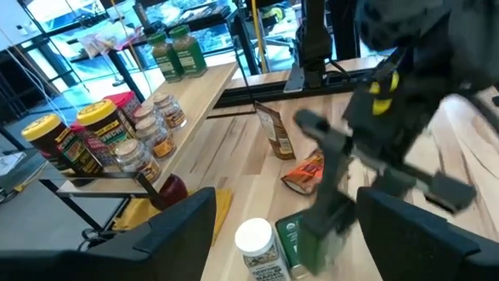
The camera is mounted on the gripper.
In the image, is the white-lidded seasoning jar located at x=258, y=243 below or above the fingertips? The white-lidded seasoning jar located at x=258, y=243 appears below the fingertips in the image.
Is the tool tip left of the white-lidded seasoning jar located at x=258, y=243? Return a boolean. False
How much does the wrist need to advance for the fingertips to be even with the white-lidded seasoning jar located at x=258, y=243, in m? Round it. Approx. 0.16 m.
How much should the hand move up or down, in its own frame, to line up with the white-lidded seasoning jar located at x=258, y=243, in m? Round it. Moving 0.14 m down aligns it.
